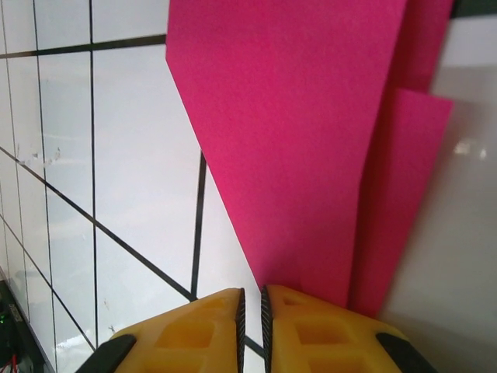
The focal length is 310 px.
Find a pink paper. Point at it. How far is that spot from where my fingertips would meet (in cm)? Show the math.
Where the fingertips would meet: at (255, 303), depth: about 9.3 cm
Pink paper: at (406, 143), depth: about 6.3 cm
Ahead = object depth - fingertip depth = 6.3 - 9.3 = -3.0 cm
Right of the fingertips: about 3.1 cm
Down from the fingertips: about -4.4 cm
Distance = sqrt(ahead^2 + right^2 + down^2) = sqrt((-3.0)^2 + 3.1^2 + (-4.4)^2) = 6.2 cm
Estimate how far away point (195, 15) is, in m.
0.103
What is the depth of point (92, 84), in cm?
16.8
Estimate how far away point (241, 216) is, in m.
0.098
